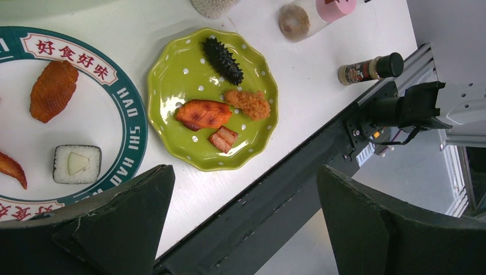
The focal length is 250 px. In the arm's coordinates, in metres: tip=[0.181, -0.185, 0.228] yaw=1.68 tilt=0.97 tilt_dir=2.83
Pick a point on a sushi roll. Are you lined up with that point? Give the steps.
Sushi roll: at (76, 157)
Spot straight below the gripper: (167, 151)
Offset right in the image ≈ -0.096 m
Offset up in the image ≈ -0.004 m
Image right, in the arm's axes = (cos(yaw), sin(yaw)) = (cos(1.68), sin(1.68)) = (-0.109, 0.994)
Image up, in the arm's axes = (-sin(yaw), cos(yaw)) = (-0.994, -0.109)
Move = offset right × image right + offset up × image up = -0.096 × (-0.109, 0.994) + (-0.004) × (-0.994, -0.109) = (0.014, -0.095) m
New position = tip + move = (0.181, -0.185) + (0.014, -0.095) = (0.195, -0.280) m
Length of the move = √(0.014² + (-0.095)²) = 0.096 m
Lined up (within 0.02 m)? 0.096 ≥ 0.02, so no
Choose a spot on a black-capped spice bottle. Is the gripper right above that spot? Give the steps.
Black-capped spice bottle: at (383, 67)
Spot straight below the gripper: (167, 151)
Offset right in the image ≈ 0.337 m
Offset up in the image ≈ 0.134 m
Image right, in the arm's axes = (cos(yaw), sin(yaw)) = (cos(1.68), sin(1.68)) = (-0.109, 0.994)
Image up, in the arm's axes = (-sin(yaw), cos(yaw)) = (-0.994, -0.109)
Move = offset right × image right + offset up × image up = 0.337 × (-0.109, 0.994) + 0.134 × (-0.994, -0.109) = (-0.170, 0.320) m
New position = tip + move = (0.181, -0.185) + (-0.170, 0.320) = (0.011, 0.135) m
Length of the move = √((-0.170)² + 0.320²) = 0.362 m
Lined up (within 0.02 m)? 0.362 ≥ 0.02, so no
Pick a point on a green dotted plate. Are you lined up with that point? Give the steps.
Green dotted plate: at (184, 79)
Spot straight below the gripper: (167, 151)
Offset right in the image ≈ 0.025 m
Offset up in the image ≈ 0.094 m
Image right, in the arm's axes = (cos(yaw), sin(yaw)) = (cos(1.68), sin(1.68)) = (-0.109, 0.994)
Image up, in the arm's axes = (-sin(yaw), cos(yaw)) = (-0.994, -0.109)
Move = offset right × image right + offset up × image up = 0.025 × (-0.109, 0.994) + 0.094 × (-0.994, -0.109) = (-0.096, 0.015) m
New position = tip + move = (0.181, -0.185) + (-0.096, 0.015) = (0.085, -0.170) m
Length of the move = √((-0.096)² + 0.015²) = 0.097 m
Lined up (within 0.02 m)? 0.097 ≥ 0.02, so no
